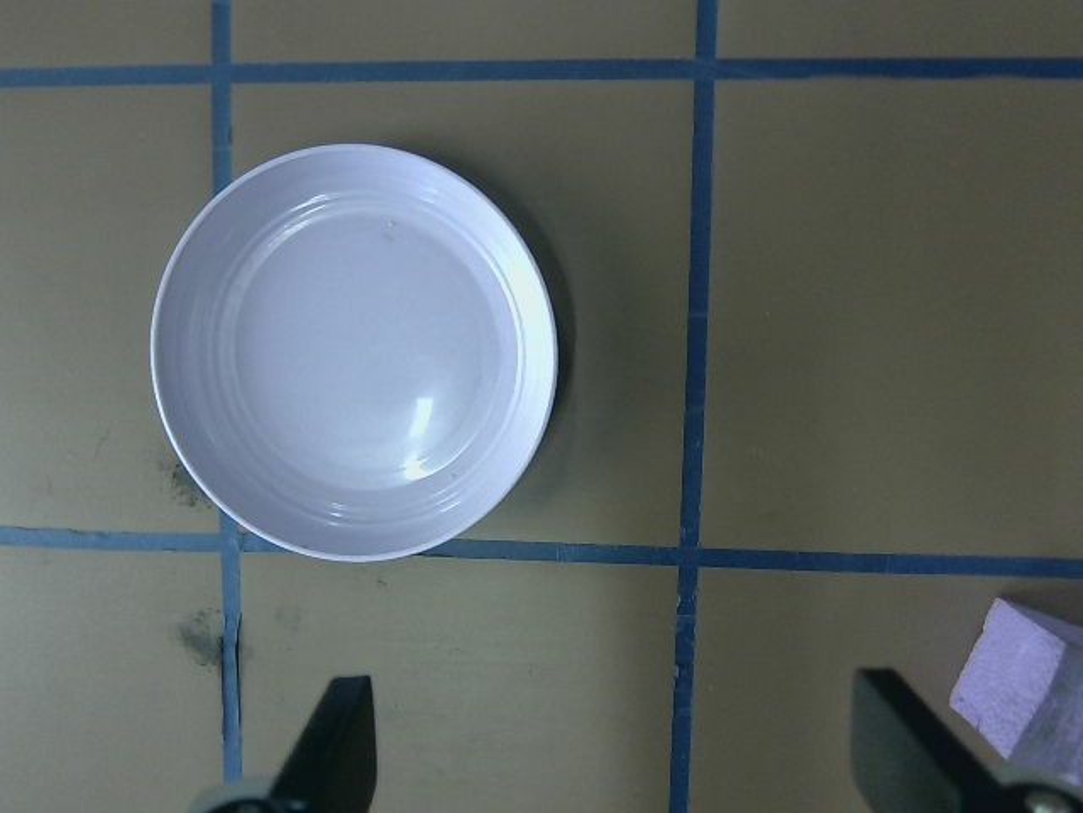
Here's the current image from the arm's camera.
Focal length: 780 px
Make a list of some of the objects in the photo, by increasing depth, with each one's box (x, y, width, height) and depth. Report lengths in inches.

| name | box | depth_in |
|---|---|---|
| purple foam block | [951, 600, 132, 184] | 13.7 |
| white plate | [151, 144, 406, 417] | 15.8 |

